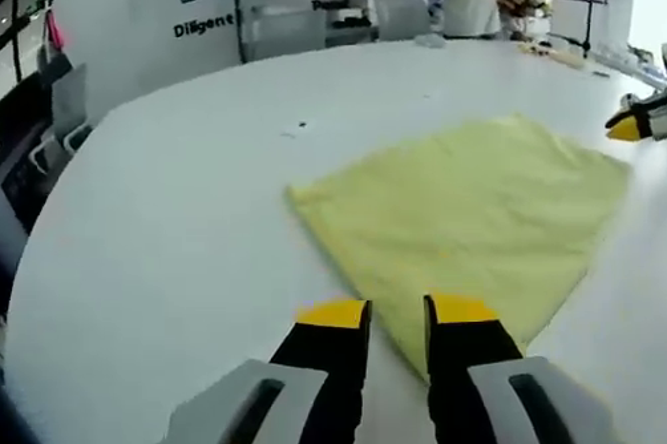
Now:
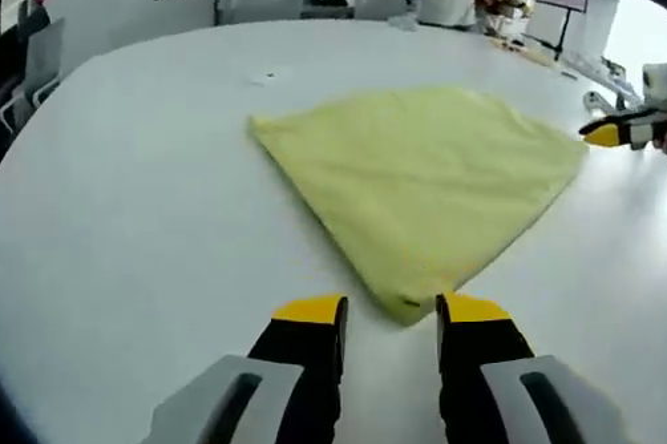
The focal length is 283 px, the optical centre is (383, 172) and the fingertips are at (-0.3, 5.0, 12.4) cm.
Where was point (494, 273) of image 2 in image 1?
[544, 342]
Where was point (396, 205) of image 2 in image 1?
[443, 277]
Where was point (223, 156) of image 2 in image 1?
[264, 232]
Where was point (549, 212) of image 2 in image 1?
[598, 261]
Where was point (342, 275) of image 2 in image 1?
[392, 360]
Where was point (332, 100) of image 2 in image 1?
[369, 151]
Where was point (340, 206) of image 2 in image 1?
[387, 286]
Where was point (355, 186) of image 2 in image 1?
[401, 259]
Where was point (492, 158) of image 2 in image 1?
[539, 206]
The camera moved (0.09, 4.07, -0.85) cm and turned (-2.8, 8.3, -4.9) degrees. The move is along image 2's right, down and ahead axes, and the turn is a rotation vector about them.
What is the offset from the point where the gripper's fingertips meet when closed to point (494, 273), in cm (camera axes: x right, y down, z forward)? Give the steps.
In image 1: (544, 342)
Lens distortion: too large to triangulate
Estimated depth ≈ 15.2 cm
Right of the camera ≈ 6.6 cm
Down from the camera ≈ 6.0 cm
From the fingertips = (right, down, depth) − fingertips = (6.6, 6.0, 15.2) − (-0.3, 5.0, 12.4) = (6.9, 1.0, 2.8) cm
If I closed now, would that point be between the fingertips? no
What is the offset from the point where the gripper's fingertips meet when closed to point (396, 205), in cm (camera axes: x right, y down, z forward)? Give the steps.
In image 1: (443, 277)
Lens distortion: too large to triangulate
Estimated depth ≈ 18.1 cm
Right of the camera = (x − centre x) × depth / focal length = (396 − 383) × 18.1 / 283 = 0.8 cm
Down from the camera = (y − centre y) × depth / focal length = (205 − 172) × 18.1 / 283 = 2.1 cm
From the fingertips = (right, down, depth) − fingertips = (0.8, 2.1, 18.1) − (-0.3, 5.0, 12.4) = (1.1, -2.9, 5.7) cm
If I closed now, would that point be between the fingertips? no
